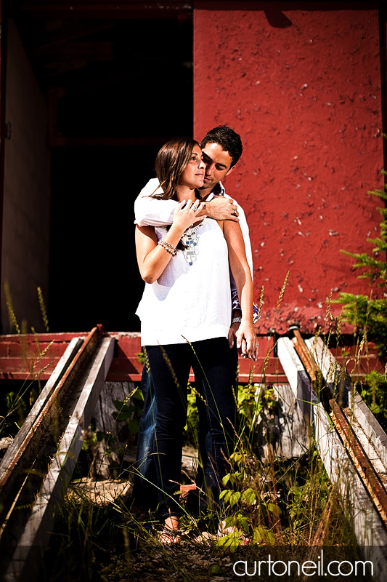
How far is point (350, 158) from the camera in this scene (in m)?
4.41

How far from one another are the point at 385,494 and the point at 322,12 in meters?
3.85

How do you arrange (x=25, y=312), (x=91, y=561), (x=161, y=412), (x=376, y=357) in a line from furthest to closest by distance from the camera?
(x=25, y=312) → (x=376, y=357) → (x=161, y=412) → (x=91, y=561)

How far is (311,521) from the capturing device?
225cm

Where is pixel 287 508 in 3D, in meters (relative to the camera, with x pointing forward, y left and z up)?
(2.72, -0.45, -1.05)

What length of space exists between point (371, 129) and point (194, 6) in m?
1.77

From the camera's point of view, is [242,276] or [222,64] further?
[222,64]

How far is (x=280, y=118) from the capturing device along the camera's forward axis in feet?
14.6

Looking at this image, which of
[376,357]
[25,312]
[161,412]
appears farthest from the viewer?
[25,312]

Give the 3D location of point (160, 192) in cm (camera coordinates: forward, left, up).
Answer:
(281, 17, 49)

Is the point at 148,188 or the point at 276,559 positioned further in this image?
the point at 148,188

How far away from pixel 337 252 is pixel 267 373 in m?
1.12

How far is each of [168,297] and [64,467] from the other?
2.91ft

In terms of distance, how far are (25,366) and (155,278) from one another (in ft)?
6.02

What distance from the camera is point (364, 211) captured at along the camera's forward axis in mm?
4371

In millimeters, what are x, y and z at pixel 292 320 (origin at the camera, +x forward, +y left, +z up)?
(4211, -746, -221)

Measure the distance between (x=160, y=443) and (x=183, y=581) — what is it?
0.60 meters

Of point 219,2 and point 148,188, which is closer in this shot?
point 148,188

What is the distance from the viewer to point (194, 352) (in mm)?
2414

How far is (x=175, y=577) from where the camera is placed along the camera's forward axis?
7.30 ft

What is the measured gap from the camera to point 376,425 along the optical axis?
2754mm

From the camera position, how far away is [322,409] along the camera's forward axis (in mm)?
2947

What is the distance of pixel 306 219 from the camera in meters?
4.36
